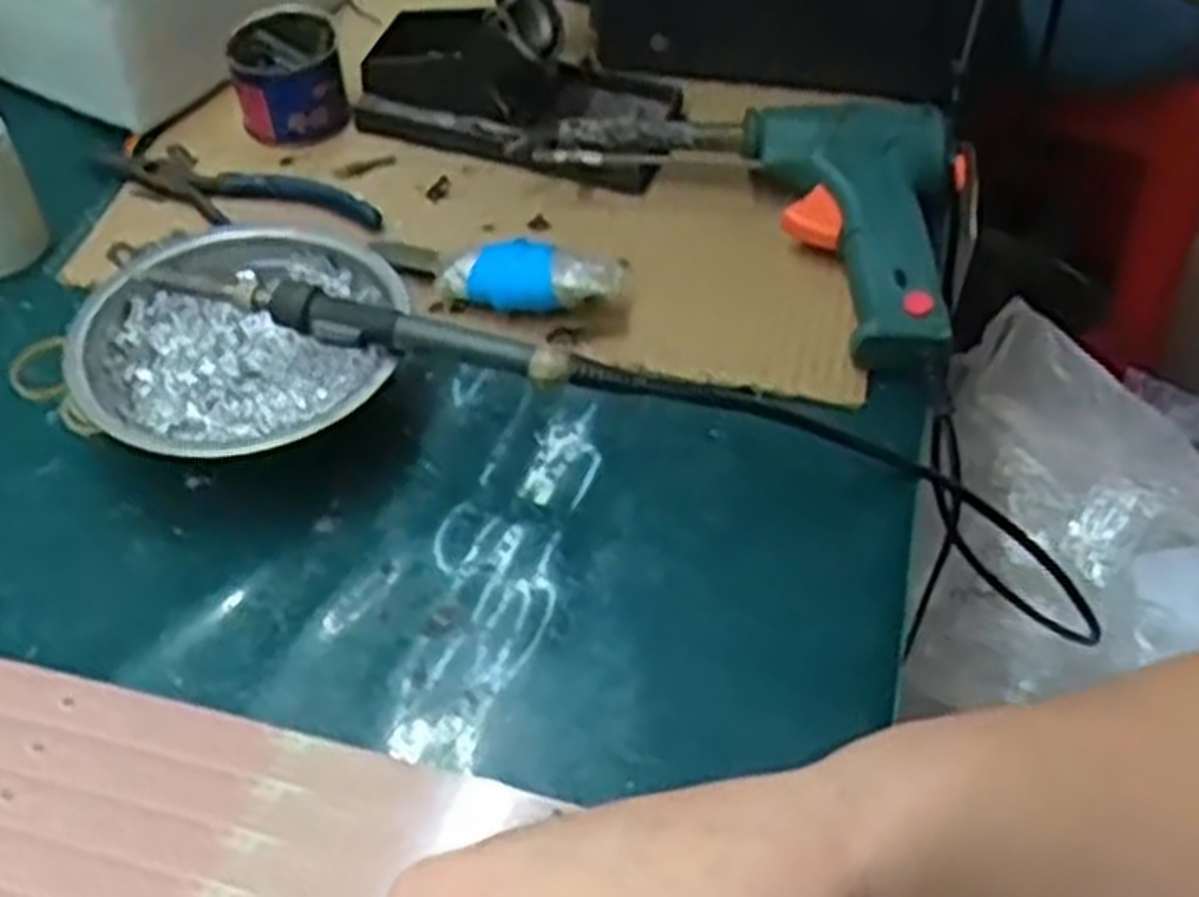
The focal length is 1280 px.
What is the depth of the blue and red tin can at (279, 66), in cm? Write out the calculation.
Opposite edges: (287, 4), (287, 144)
Physical size ≈ 6.7 cm
Apparent size = 144 - 4 = 140 px
Distance from the camera = focal length · physical size / apparent size = 1280 · 6.7 / 140 = 61.3 cm
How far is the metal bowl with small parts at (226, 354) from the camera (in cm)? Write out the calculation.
Opposite edges: (60, 358), (396, 358)
Physical size ≈ 13.2 cm
Apparent size = 396 - 60 = 336 px
Distance from the camera = focal length · physical size / apparent size = 1280 · 13.2 / 336 = 50.3 cm
